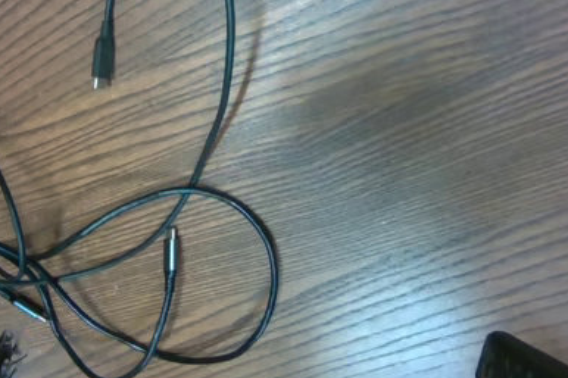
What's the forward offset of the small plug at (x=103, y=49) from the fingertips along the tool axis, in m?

roughly 0.226 m

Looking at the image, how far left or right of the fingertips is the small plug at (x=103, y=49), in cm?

left by 9.0 cm

